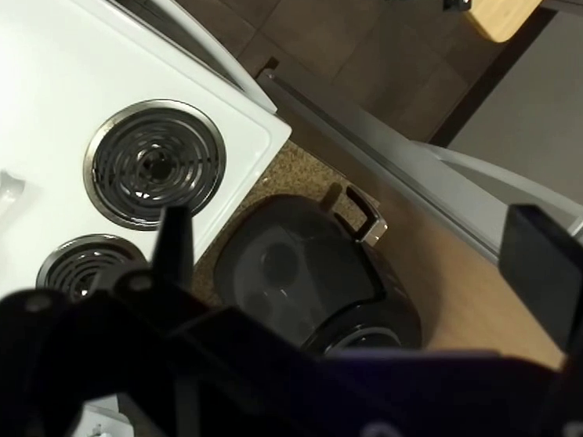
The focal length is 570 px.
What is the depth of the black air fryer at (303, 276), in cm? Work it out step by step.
Actual span ≈ 32.8 cm
Edge pixels: (214, 287), (389, 266)
Span in the image = sqrt((389 - 214)^2 + (287 - 266)^2) = 176 px
Depth = focal length * actual span / span in the image = 570 * 32.8 / 176 = 106.2 cm
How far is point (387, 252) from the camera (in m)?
1.165
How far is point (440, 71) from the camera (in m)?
2.348
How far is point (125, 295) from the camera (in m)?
0.112
